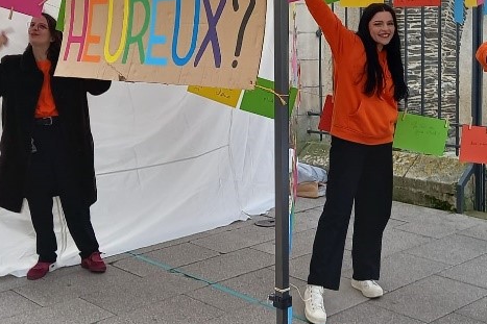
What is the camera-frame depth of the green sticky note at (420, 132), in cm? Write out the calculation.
Opposite edges: (395, 129), (447, 139)
Real span across the view ≈ 30.3 cm
Span in pixels = √((447 − 395)² + (139 − 129)²) = 53 px
Focal length ≈ 690 px
Depth = focal length × real span ÷ span in pixels = 690 × 30.3 ÷ 53 = 394.5 cm
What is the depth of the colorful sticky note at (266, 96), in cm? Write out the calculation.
Opposite edges: (242, 92), (294, 107)
Real span across the view ≈ 36.4 cm
Span in pixels = √((294 − 242)² + (107 − 92)²) = 54 px
Depth = focal length × real span ÷ span in pixels = 690 × 36.4 ÷ 54 = 465.1 cm
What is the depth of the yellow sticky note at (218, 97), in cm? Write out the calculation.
Opposite edges: (187, 90), (241, 95)
Real span across the view ≈ 36.7 cm
Span in pixels = √((241 − 187)² + (95 − 90)²) = 54 px
Depth = focal length × real span ÷ span in pixels = 690 × 36.7 ÷ 54 = 468.9 cm
